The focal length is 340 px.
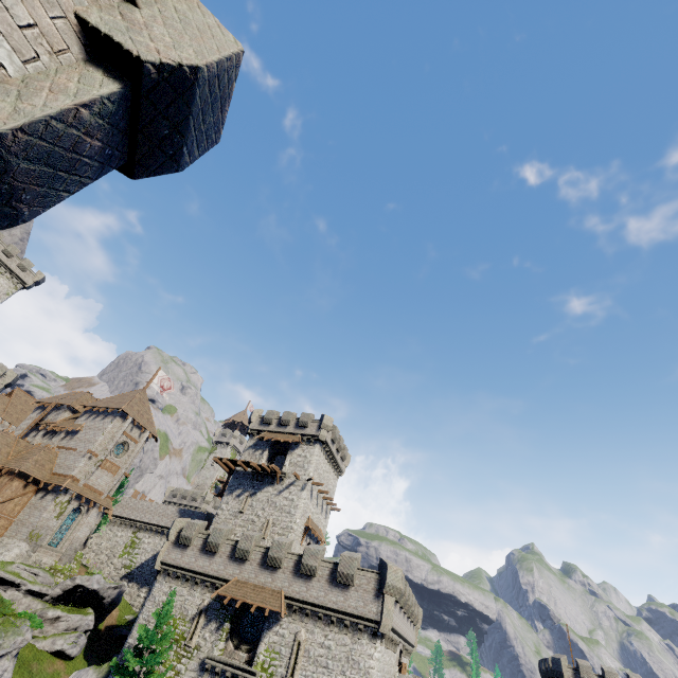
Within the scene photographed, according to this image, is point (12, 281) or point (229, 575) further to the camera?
point (12, 281)

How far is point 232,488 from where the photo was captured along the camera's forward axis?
129ft

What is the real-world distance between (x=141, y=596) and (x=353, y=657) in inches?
1263

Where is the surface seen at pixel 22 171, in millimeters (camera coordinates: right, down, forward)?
(-2458, -1305, 2635)

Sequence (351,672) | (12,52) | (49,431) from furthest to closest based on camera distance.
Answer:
(49,431) → (351,672) → (12,52)

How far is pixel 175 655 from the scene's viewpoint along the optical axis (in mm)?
25172

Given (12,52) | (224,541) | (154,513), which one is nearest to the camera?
(12,52)

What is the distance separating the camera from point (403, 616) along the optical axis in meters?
29.5

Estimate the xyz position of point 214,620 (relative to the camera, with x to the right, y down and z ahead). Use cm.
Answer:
(-959, 2166, 2611)

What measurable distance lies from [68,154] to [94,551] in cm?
6072

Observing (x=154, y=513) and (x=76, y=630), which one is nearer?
(x=76, y=630)

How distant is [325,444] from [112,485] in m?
24.8

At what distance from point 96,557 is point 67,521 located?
15122mm

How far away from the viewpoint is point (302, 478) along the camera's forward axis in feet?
125

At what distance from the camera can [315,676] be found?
22531 millimetres

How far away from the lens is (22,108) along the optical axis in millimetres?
2482

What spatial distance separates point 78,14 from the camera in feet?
9.82

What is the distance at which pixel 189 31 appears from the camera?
380cm

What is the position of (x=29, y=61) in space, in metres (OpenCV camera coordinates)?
(-2.44, -2.18, 2.67)

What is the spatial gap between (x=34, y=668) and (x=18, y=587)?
6567 millimetres

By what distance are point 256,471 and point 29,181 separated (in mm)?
40667

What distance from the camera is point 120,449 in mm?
40469

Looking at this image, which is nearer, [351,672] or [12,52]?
[12,52]
